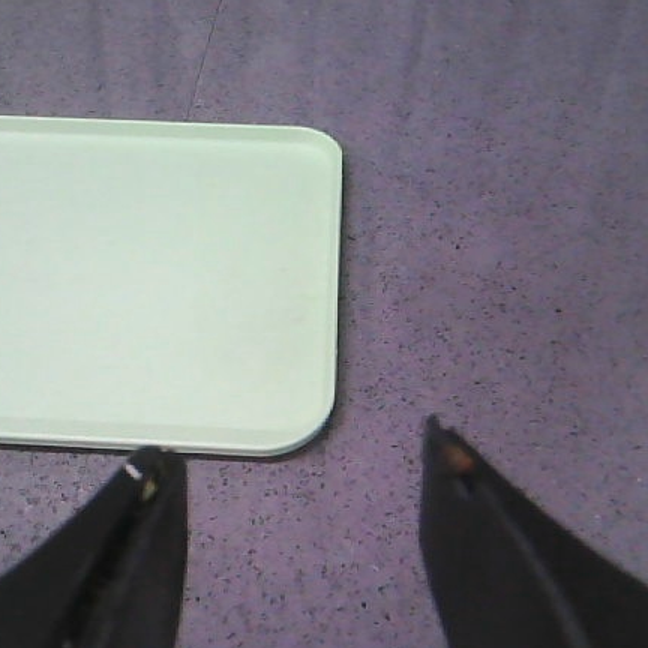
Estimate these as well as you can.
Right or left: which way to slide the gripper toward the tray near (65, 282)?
left
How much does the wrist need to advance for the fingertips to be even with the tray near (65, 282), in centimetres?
29.3 cm
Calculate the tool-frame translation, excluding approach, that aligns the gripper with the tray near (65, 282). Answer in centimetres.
left: 12.9 cm, down: 7.0 cm
